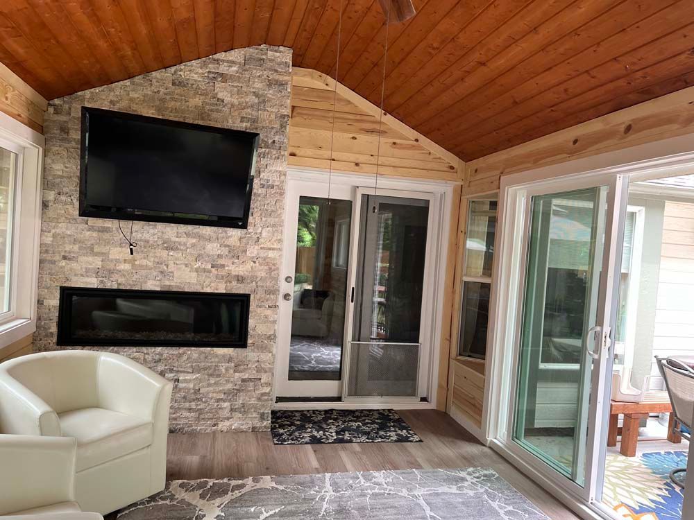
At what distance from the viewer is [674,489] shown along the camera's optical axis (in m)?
3.57

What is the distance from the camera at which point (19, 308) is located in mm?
3561

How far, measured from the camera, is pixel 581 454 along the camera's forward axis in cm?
323

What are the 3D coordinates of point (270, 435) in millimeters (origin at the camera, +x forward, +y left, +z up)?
(4000, 577, -1323)

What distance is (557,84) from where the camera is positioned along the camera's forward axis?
299 cm

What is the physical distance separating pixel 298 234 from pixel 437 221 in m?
1.29

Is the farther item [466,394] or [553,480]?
[466,394]

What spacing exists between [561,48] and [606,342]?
165cm

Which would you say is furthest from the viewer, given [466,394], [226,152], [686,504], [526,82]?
[466,394]

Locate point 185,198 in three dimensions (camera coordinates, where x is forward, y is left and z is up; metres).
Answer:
(3.71, 1.12, 0.43)

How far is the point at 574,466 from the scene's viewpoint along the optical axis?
10.8 ft

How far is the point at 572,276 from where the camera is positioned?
3.39 metres

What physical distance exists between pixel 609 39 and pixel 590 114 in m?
0.70

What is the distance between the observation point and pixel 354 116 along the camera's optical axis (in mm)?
4531

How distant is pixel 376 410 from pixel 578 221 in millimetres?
2435

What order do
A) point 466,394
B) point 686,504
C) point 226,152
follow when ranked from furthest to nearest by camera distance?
point 466,394, point 226,152, point 686,504

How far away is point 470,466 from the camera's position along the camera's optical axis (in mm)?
3689

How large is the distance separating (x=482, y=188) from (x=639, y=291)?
4.78ft

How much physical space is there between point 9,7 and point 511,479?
12.5ft

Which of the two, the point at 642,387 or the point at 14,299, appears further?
the point at 642,387

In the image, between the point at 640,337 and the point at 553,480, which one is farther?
the point at 640,337

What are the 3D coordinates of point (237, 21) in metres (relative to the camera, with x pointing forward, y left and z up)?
(3.41, 0.70, 1.53)

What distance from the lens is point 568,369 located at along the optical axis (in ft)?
11.2
